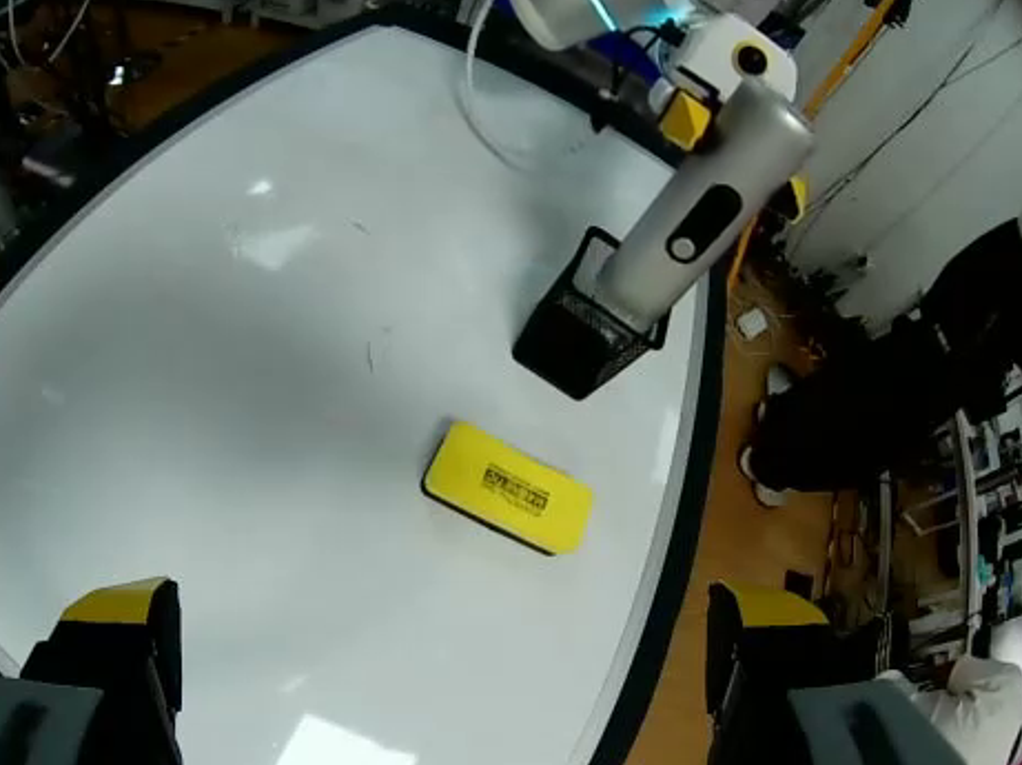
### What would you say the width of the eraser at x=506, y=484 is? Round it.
0.05m

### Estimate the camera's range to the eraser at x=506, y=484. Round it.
0.29m

